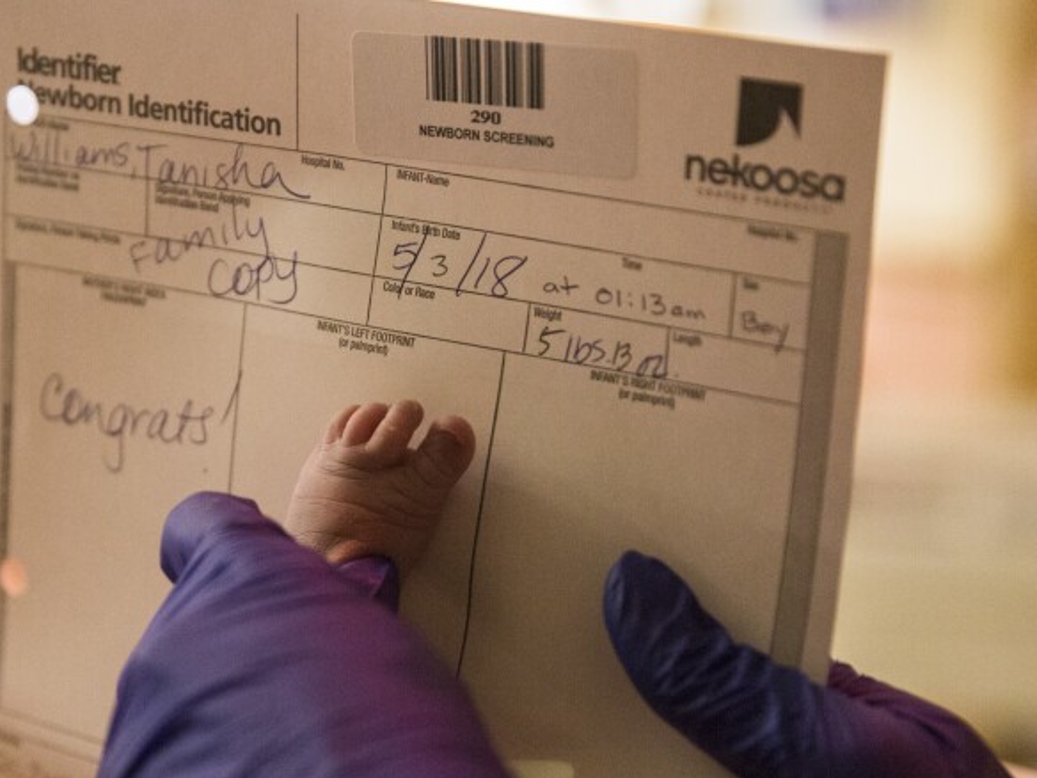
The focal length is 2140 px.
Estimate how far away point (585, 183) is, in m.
0.48
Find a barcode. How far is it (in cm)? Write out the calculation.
Location: (483, 71)
Edge pixels: (425, 64), (542, 79)
Size in pixels = √((542 − 425)² + (79 − 64)²) = 118 px
True size ≈ 2.7 cm
Depth = focal length × true size ÷ size in pixels = 2140 × 2.7 ÷ 118 = 49.0 cm
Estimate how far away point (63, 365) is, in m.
0.57
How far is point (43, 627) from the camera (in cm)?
59.1
